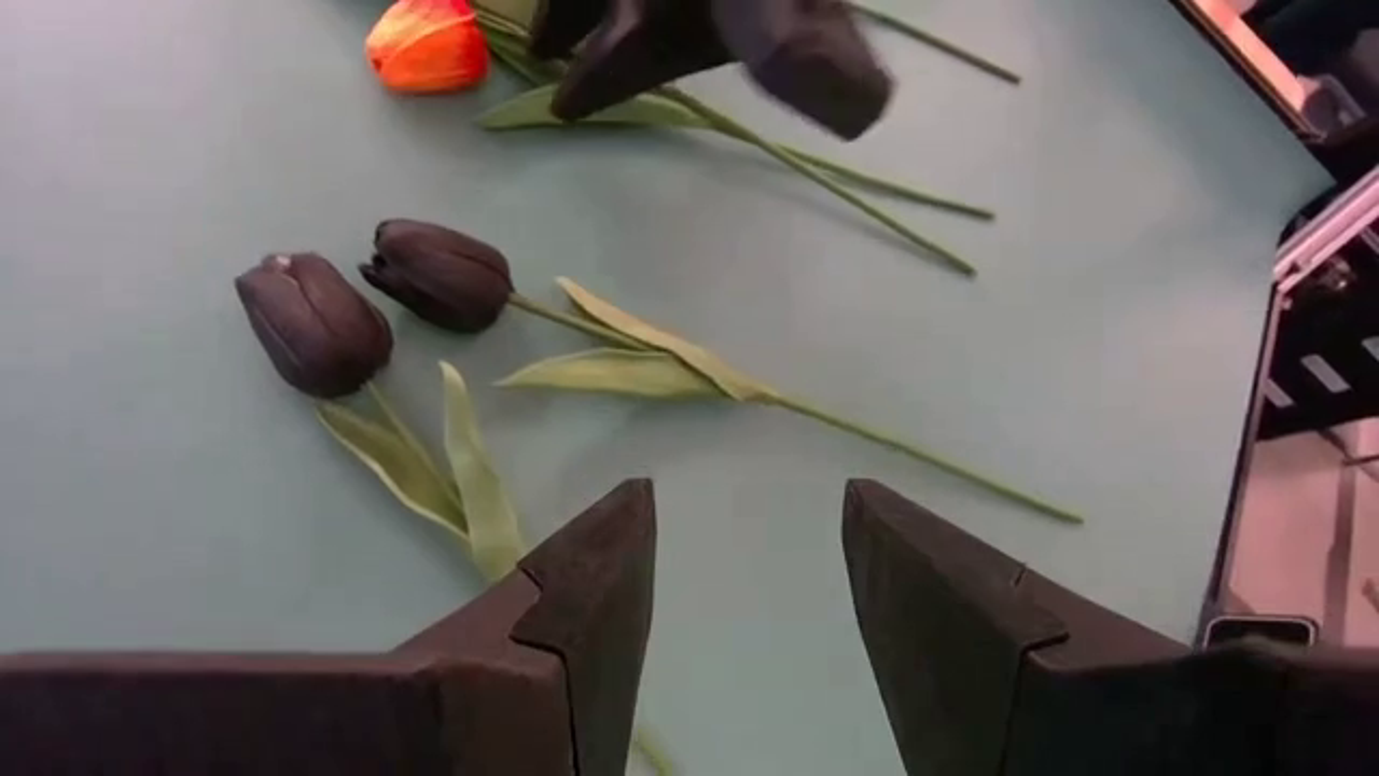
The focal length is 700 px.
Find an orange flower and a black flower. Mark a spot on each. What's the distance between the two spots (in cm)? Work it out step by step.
Orange flower: at (423, 46), depth: about 25.4 cm
Black flower: at (324, 333), depth: about 20.1 cm
Offset across the image: about 11.0 cm
Depth offset = 25.4 - 20.1 = 5.3 cm
Total distance = sqrt(offset across the image^2 + depth offset^2) = sqrt(11.0^2 + 5.3^2) = 12.2 cm
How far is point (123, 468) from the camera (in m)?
0.194
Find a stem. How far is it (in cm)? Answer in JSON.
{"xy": [787, 402], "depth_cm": 28.4}
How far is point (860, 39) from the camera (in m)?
0.176
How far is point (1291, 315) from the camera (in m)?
0.602
